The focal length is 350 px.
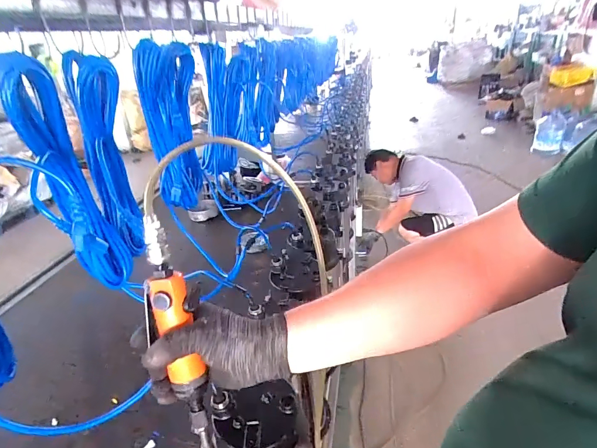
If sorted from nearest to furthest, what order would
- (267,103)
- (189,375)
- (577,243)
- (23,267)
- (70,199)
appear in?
1. (577,243)
2. (189,375)
3. (70,199)
4. (267,103)
5. (23,267)

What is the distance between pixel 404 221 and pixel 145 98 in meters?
1.78

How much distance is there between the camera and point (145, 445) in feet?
2.13

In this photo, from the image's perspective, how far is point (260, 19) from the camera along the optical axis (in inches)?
61.92

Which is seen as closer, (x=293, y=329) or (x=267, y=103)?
(x=293, y=329)

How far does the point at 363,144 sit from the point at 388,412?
1704 mm

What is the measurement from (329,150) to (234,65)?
514 millimetres

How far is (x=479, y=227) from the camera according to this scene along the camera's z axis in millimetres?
376

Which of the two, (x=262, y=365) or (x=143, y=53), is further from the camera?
(x=143, y=53)

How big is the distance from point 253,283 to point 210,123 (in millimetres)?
582

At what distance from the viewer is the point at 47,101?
0.45 metres

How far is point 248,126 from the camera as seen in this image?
4.419 ft

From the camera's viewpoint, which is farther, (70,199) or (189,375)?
(70,199)

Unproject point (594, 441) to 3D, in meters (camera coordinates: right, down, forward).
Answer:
(0.189, 0.139, 0.232)

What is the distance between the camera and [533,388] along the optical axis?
298 millimetres

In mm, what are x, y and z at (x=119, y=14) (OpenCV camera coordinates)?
(-358, -420, 706)

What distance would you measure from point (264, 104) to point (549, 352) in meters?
1.26

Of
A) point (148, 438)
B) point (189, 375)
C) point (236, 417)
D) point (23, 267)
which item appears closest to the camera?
point (189, 375)

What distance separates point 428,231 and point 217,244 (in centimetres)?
132.0

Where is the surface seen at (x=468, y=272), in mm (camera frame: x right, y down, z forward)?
(174, 51, 372)

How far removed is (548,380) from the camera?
293mm

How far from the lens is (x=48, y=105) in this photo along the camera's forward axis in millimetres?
455

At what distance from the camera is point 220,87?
1.08m
